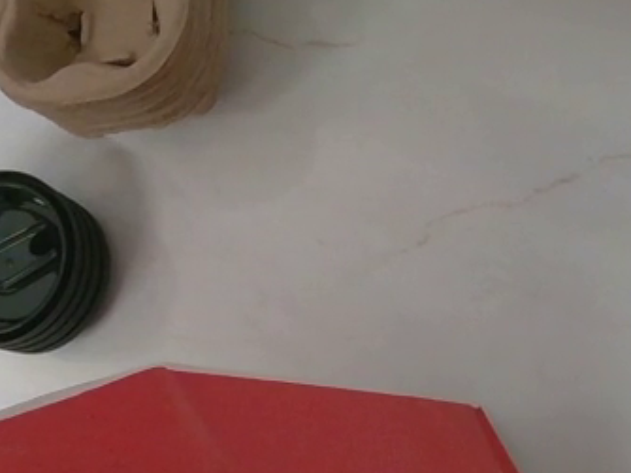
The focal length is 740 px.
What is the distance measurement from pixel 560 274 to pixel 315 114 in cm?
13.9

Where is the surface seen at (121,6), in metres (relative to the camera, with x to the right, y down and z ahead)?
(-0.096, -0.114, 0.368)

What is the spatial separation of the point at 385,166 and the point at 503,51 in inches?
2.84

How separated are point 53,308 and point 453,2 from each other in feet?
0.79

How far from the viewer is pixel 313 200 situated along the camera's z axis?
1.215 feet

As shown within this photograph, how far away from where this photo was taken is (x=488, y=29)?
36.4cm

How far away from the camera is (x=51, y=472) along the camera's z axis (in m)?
0.08

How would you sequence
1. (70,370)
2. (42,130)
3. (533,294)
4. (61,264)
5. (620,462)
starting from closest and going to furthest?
(620,462), (533,294), (61,264), (70,370), (42,130)

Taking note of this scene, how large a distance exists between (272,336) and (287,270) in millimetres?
33

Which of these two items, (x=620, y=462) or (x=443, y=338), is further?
(x=443, y=338)

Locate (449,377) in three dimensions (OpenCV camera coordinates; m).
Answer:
(0.058, 0.062, 0.331)

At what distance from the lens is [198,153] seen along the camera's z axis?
15.65 inches

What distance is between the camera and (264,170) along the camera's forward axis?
0.38 metres

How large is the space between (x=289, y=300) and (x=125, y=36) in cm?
15.2

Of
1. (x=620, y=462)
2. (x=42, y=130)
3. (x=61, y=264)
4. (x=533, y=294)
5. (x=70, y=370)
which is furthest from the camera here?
(x=42, y=130)

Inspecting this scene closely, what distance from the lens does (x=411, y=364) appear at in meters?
0.34

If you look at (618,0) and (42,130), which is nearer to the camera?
(618,0)

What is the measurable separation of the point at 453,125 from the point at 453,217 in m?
0.04

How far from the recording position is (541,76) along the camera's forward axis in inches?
13.81

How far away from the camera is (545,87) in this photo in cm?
34.9

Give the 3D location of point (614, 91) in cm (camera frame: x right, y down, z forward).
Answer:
(12.5, -6.0, 34.0)

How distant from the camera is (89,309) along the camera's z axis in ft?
1.23

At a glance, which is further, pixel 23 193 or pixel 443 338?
pixel 23 193
